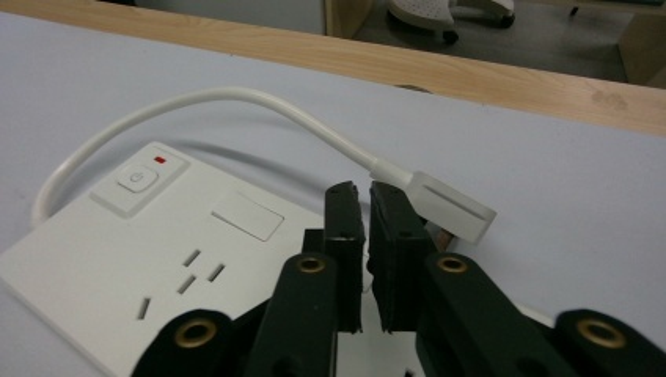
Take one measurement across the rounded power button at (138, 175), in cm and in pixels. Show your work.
Actual span ≈ 1.3 cm
Opposite edges: (131, 190), (143, 166)
Span in the image = √((143 − 131)² + (190 − 166)²) = 27 px
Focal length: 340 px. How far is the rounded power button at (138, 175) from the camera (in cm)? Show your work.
Depth = focal length × actual span ÷ span in the image = 340 × 1.3 ÷ 27 = 16.4 cm
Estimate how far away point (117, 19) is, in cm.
38.9
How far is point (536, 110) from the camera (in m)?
0.261
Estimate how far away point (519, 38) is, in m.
1.630
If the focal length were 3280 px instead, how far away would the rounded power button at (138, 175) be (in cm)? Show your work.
Depth = focal length × actual span ÷ span in the image = 3280 × 1.3 ÷ 27 = 157.9 cm
